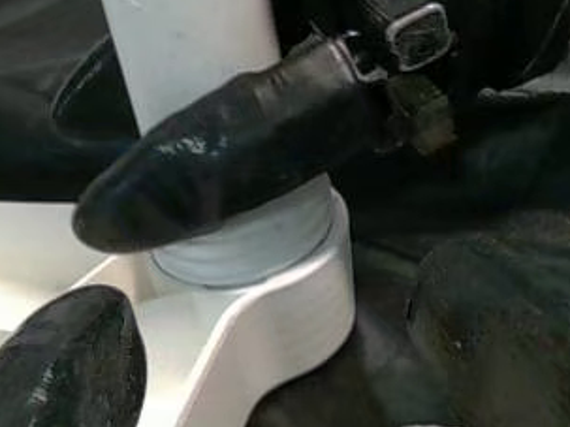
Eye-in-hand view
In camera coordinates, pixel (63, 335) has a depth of 7.8 centimetres.
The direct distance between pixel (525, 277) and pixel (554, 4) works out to 9.5 centimetres.
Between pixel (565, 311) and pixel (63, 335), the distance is 5.0 centimetres.
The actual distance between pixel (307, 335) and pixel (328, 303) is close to 0.9 centimetres.
